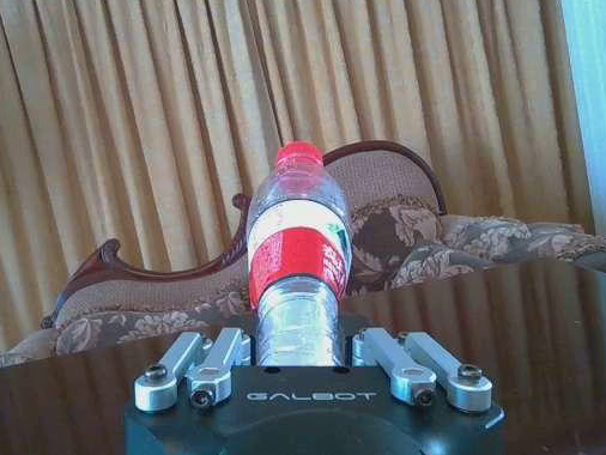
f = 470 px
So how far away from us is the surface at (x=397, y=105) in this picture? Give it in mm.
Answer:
2441 mm
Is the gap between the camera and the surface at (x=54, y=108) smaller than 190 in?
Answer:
yep
